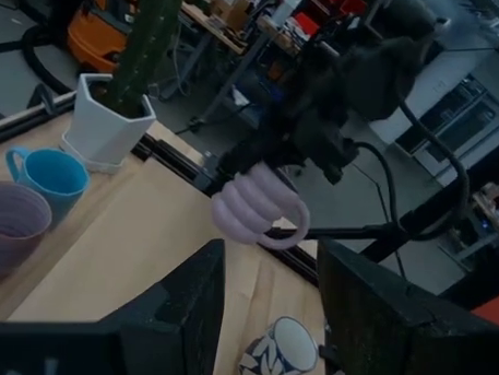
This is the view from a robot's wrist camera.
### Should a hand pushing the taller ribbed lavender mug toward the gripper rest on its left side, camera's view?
yes

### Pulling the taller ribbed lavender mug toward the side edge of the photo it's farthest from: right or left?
right

